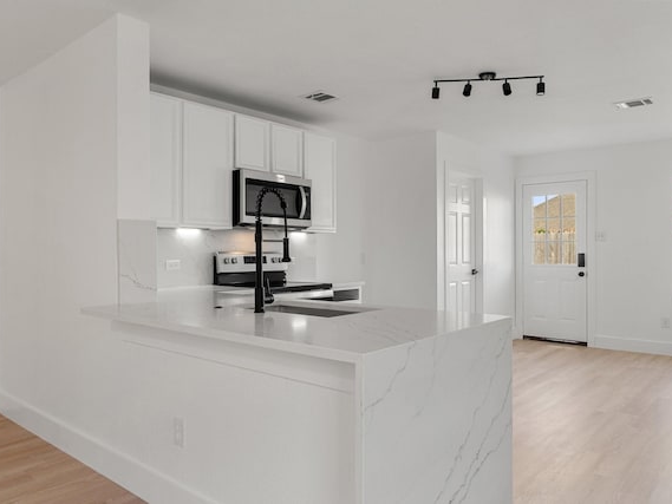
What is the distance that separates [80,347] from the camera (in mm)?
2958

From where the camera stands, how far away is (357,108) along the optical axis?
14.5ft

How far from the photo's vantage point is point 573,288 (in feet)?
20.8

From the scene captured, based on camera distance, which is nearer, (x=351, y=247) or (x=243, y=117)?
(x=243, y=117)

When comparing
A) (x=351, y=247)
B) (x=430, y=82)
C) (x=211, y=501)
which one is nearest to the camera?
(x=211, y=501)

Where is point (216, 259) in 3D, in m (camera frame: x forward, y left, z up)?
(4.20, 0.94, -0.06)

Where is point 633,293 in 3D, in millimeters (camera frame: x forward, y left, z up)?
(5941, -3398, -472)

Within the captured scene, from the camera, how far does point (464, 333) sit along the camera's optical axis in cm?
186

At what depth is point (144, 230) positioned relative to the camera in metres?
2.79

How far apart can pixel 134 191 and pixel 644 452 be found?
317 centimetres

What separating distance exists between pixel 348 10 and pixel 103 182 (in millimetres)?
1542

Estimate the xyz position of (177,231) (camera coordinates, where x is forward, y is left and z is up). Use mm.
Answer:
(3980, 1185, 151)

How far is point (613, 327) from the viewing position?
6.08m

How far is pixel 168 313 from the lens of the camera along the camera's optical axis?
2.32m

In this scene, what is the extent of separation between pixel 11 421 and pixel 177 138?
221 centimetres

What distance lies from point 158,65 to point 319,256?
7.81 feet

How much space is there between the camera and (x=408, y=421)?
1623 mm

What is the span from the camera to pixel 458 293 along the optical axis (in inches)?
224

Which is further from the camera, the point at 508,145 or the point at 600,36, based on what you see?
the point at 508,145

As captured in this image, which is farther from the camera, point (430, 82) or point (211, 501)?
point (430, 82)

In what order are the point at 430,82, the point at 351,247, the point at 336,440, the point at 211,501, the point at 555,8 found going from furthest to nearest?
1. the point at 351,247
2. the point at 430,82
3. the point at 555,8
4. the point at 211,501
5. the point at 336,440

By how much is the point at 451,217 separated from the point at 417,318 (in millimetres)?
3766

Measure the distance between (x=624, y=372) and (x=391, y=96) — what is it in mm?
3394
